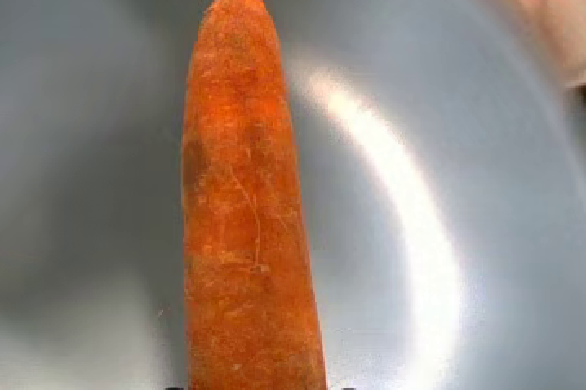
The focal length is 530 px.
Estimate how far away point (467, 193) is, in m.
0.15
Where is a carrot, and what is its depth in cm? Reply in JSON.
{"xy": [255, 338], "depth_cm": 8.3}
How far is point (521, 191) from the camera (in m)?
0.14
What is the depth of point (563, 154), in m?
0.14
